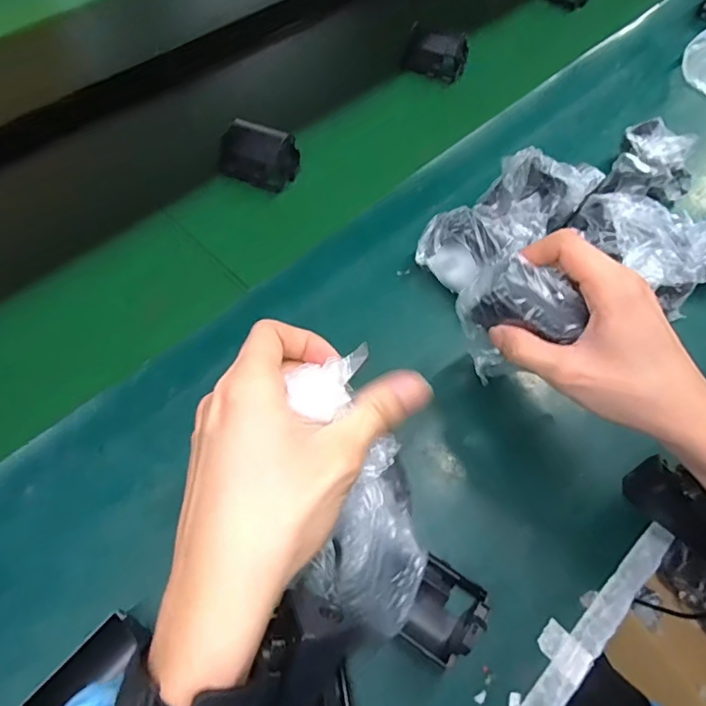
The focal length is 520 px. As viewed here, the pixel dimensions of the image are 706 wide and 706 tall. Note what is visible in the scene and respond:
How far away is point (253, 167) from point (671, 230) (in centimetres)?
36.8

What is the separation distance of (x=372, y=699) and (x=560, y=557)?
0.151 m

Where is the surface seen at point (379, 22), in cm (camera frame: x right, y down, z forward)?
(7.5, -93.4, 147.2)

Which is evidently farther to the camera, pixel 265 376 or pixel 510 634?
pixel 510 634

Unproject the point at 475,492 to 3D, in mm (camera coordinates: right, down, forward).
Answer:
(88, 100, 375)

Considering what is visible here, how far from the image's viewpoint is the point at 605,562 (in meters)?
0.351

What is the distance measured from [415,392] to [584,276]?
12.8cm

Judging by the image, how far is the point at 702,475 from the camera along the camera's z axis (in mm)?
287

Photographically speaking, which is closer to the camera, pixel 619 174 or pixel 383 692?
pixel 383 692

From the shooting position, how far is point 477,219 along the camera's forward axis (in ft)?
1.496

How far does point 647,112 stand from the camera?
0.601 metres

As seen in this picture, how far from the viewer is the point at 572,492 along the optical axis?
378 millimetres

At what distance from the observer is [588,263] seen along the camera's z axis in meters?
0.298

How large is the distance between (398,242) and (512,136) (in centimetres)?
18.4

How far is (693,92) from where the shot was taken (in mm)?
614

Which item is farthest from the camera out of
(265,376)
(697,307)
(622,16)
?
(622,16)

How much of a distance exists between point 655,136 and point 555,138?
94 mm

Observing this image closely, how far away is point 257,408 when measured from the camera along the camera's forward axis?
0.221 meters

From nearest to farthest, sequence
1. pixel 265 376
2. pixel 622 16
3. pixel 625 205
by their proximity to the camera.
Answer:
pixel 265 376
pixel 625 205
pixel 622 16

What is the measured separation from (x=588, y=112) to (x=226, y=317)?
0.458 meters

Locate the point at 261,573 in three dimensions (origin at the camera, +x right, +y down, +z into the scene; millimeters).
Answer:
(-35, 83, 197)

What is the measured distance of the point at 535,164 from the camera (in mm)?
430
